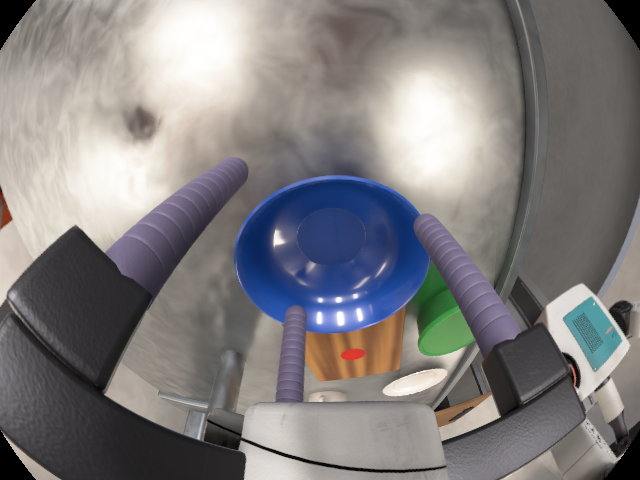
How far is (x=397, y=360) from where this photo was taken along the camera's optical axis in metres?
0.378

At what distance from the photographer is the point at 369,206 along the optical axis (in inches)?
8.02

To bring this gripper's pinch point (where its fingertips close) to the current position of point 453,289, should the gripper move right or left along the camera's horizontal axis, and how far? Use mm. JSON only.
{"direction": "right", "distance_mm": 57}

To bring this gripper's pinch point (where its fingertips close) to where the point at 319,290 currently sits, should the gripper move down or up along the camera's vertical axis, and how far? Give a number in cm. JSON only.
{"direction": "down", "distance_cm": 5.7}

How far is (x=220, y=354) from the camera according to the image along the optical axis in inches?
15.51

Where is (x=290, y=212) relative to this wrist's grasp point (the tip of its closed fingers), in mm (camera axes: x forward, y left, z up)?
(66, 28, 27)

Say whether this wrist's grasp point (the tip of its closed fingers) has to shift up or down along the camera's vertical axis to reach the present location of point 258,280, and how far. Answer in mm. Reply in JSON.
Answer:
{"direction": "down", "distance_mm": 39}

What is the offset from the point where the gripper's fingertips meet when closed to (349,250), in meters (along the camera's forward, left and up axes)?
(0.101, -0.032, -0.010)

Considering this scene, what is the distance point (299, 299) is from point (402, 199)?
158mm

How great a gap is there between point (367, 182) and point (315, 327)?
163 millimetres

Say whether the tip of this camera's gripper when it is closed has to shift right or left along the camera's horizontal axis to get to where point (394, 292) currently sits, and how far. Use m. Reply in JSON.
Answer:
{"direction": "right", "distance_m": 0.077}

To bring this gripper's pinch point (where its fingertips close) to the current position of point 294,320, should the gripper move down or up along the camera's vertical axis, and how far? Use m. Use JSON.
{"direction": "down", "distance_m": 0.057}

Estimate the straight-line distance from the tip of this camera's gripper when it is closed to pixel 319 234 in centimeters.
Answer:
9.0

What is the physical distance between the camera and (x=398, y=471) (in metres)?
0.022

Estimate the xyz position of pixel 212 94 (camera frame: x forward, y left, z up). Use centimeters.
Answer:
(15.7, 9.8, 13.2)

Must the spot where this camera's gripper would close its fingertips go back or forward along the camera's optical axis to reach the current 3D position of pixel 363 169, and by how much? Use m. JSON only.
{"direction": "forward", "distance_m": 0.060}

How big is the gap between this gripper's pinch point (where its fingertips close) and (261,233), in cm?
8.3

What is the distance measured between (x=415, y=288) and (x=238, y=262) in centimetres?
16.2

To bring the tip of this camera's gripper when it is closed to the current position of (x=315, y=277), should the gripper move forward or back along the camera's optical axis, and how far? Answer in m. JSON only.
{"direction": "forward", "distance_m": 0.112}

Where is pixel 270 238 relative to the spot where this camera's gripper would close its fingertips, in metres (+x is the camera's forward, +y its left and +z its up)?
(0.076, 0.049, 0.002)
